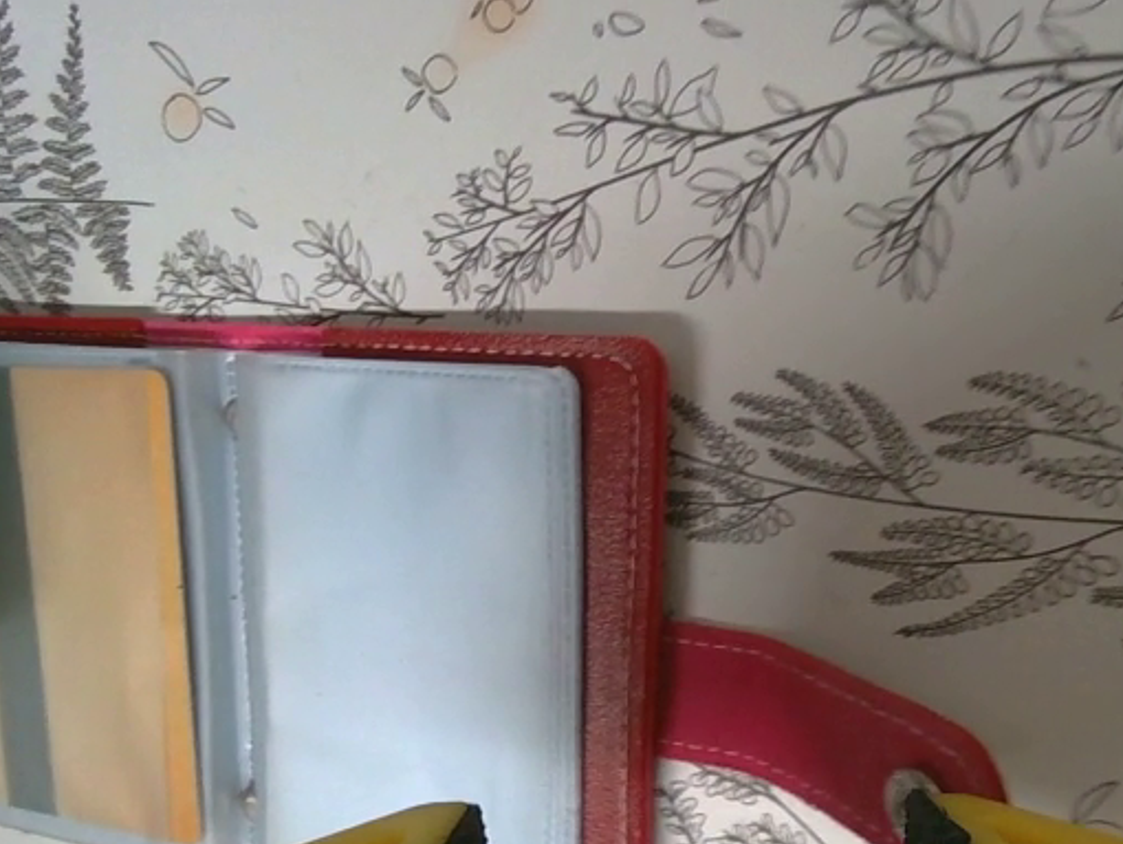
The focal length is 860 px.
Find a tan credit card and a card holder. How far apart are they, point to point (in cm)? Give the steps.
Tan credit card: at (80, 604), depth: about 15.8 cm
Card holder: at (364, 523), depth: about 13.6 cm
Difference across the image: about 6.3 cm
Depth difference = 15.8 - 13.6 = 2.2 cm
Total distance = sqrt(difference across the image^2 + depth difference^2) = sqrt(6.3^2 + 2.2^2) = 6.7 cm
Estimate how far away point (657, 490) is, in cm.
12.4
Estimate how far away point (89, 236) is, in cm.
15.7
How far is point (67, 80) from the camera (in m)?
0.154
